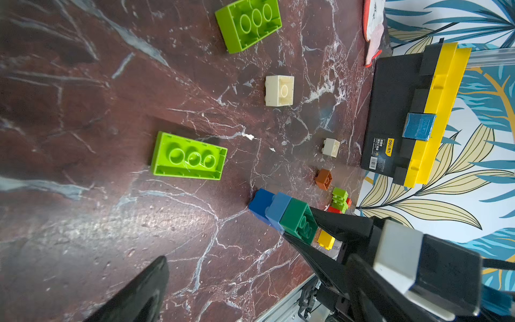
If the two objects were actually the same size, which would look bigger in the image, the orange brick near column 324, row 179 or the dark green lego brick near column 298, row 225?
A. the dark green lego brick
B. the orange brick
A
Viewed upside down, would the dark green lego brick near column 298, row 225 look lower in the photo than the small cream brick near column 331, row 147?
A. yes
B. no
B
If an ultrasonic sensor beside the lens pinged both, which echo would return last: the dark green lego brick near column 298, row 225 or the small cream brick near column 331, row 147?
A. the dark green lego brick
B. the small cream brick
B
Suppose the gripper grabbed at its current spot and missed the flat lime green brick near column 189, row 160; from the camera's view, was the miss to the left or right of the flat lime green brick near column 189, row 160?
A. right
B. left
A
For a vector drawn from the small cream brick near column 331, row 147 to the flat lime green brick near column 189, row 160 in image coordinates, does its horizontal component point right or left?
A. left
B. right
A
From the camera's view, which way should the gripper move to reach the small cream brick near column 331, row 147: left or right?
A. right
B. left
A
